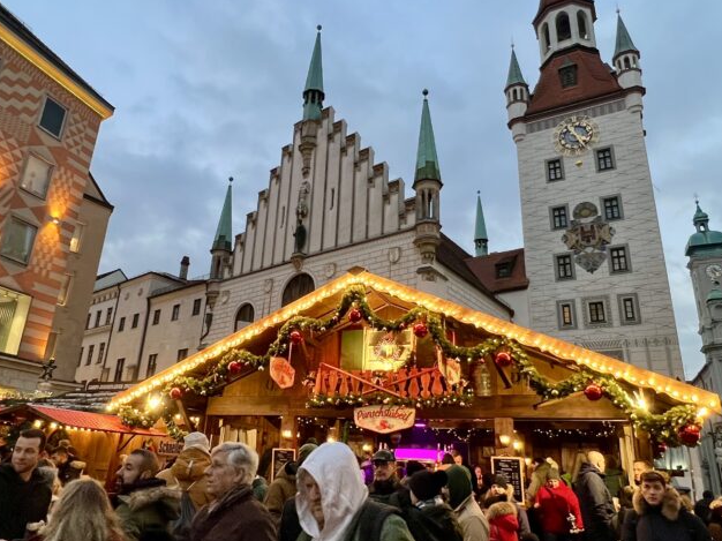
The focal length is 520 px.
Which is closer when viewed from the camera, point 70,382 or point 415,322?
point 415,322

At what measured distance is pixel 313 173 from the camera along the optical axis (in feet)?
98.9

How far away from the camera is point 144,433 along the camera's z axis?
1480cm

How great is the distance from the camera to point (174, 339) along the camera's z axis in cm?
3433

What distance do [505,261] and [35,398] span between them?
1189 inches

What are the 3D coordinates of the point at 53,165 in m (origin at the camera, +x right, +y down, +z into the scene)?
(-13.44, -4.59, 22.38)

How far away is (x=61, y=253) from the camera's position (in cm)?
2229

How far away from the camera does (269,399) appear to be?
38.9ft

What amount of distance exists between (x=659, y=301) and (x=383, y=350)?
68.5 ft

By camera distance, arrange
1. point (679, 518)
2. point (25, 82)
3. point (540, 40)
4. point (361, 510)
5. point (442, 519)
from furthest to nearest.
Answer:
point (540, 40) > point (25, 82) > point (679, 518) > point (442, 519) > point (361, 510)

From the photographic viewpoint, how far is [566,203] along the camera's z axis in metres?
30.6

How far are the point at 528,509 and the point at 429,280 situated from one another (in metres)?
15.3

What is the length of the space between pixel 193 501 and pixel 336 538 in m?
2.99

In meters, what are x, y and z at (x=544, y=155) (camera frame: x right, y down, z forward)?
(11.52, -7.26, 32.79)

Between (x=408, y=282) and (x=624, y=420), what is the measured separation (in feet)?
49.1

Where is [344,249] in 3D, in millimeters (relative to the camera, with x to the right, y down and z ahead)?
(-889, -1083, 26739)

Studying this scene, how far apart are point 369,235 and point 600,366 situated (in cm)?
1799

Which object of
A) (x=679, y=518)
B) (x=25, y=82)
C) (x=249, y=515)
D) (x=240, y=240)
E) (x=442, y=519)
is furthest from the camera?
(x=240, y=240)

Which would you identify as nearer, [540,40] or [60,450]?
[60,450]

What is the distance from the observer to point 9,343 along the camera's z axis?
20.1 meters

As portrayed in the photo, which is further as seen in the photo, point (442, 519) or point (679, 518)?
point (679, 518)

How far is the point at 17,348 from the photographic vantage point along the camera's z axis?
66.3ft

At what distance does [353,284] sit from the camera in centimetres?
1127
